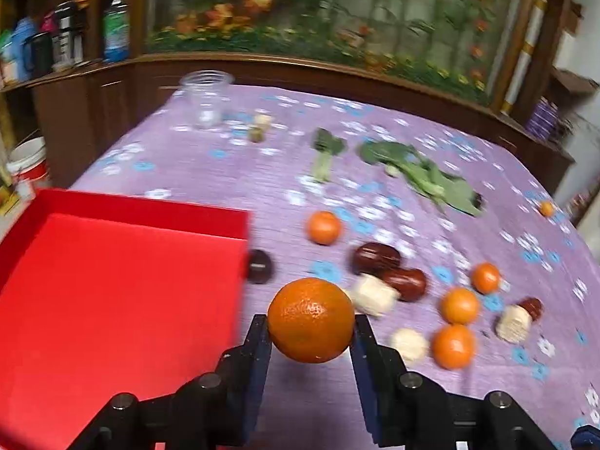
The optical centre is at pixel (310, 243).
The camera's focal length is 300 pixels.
Prompt: What is the camera-relative position of the tangerine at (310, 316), in meters, with the axes x right, y down, z forward?
Response: 0.000, 0.025, 0.102

